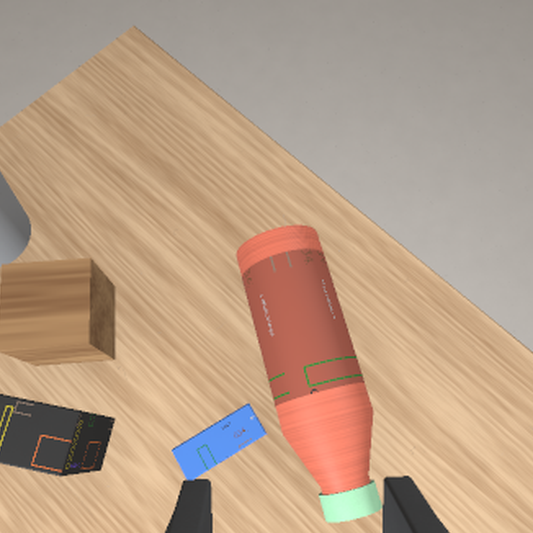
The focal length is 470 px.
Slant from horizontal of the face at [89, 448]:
90 degrees
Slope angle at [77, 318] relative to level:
0 degrees
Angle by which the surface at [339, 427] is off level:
21 degrees
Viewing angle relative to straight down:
21 degrees
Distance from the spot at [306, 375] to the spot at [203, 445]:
0.074 m
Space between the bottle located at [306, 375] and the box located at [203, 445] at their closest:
0.010 m
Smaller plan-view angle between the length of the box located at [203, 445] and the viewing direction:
55 degrees
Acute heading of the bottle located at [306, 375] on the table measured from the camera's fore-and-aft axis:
19 degrees
